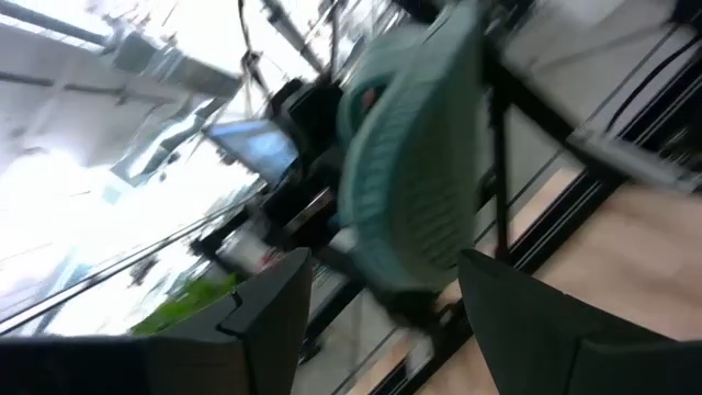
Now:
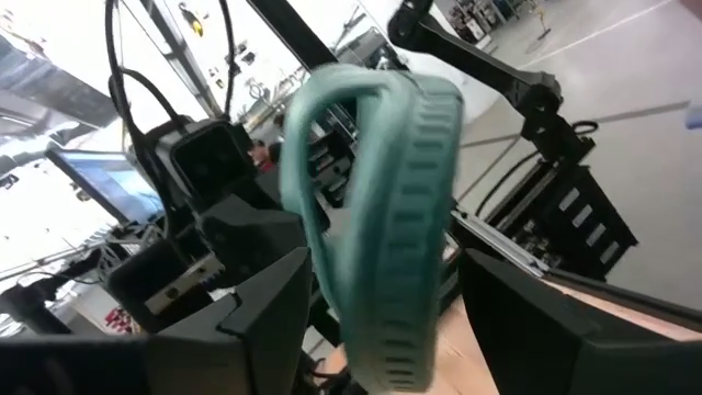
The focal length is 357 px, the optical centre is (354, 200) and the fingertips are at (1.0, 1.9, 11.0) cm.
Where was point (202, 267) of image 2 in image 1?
[320, 198]
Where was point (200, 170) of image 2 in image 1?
[312, 124]
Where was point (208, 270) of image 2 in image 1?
[324, 201]
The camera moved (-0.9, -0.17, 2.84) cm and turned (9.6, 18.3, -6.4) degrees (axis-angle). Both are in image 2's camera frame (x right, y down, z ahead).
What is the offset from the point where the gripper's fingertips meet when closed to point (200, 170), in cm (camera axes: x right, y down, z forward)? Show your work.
Same point in image 1: (312, 124)
Lens distortion: small
With the camera's turn undone = (312, 124) rotated by (-9.6, -18.3, 6.4) degrees = (196, 170)
Parallax in x = 196 - 200 = -4 px, too small to triangulate
Estimated depth: about 24.8 cm
Right of the camera = (x - centre x) * depth / focal length = (200 - 354) * 24.8 / 357 = -10.7 cm
Down from the camera = (y - centre y) * depth / focal length = (170 - 200) * 24.8 / 357 = -2.1 cm
From the fingertips = (right, down, depth) - fingertips = (-10.7, -2.1, 24.8) - (1.0, 1.9, 11.0) = (-11.7, -4.0, 13.8) cm
Is that point where the fingertips would close? no
